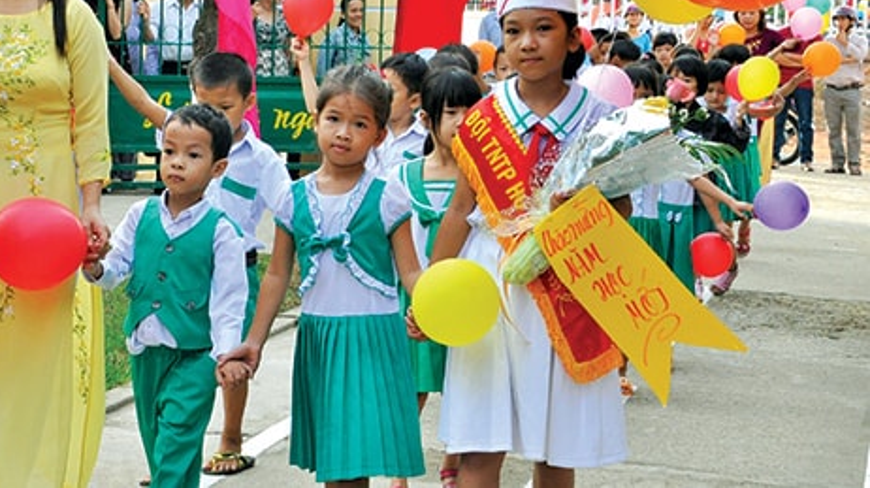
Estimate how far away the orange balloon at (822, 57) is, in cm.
1048.4
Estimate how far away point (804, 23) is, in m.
11.49
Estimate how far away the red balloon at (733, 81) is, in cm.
951.6
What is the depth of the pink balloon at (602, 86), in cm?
712.5
